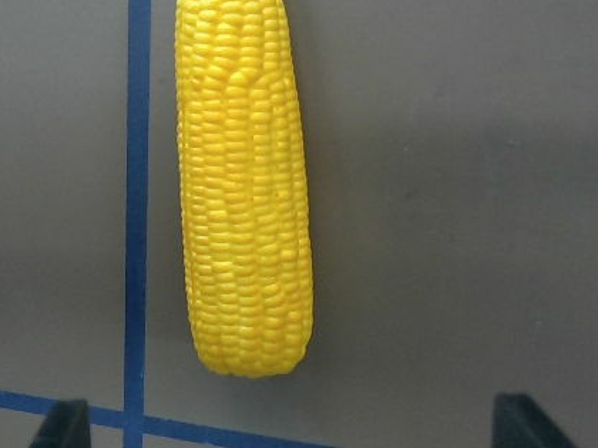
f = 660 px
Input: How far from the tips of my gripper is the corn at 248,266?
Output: 8.0 centimeters
